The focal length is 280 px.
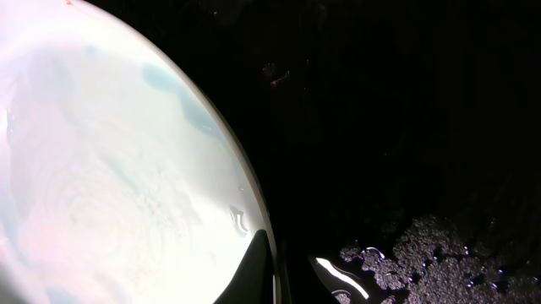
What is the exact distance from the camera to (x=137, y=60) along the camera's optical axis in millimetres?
97

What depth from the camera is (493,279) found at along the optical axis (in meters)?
0.08

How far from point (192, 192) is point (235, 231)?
22 mm

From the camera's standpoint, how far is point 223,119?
0.310 ft

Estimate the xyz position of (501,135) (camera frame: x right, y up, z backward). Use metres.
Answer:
(0.064, 0.004, -0.074)

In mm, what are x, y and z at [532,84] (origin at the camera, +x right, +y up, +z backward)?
(67, 17, -69)

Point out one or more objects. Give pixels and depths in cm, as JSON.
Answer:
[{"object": "plate", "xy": [101, 169], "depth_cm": 11.7}, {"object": "wet tray floor", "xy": [406, 126], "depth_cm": 8.0}]

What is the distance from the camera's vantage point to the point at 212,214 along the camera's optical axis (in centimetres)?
10.4

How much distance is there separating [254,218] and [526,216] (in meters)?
0.08

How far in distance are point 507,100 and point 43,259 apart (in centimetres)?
20.4

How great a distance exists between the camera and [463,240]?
0.08 metres

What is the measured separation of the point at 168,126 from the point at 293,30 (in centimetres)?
5.5

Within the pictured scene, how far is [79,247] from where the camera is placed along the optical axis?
131 millimetres

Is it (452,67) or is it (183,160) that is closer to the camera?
(452,67)

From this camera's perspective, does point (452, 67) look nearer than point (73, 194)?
Yes

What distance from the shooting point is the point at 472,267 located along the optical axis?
3.33 inches

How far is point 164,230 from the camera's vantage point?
11.3cm

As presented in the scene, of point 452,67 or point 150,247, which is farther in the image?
point 150,247
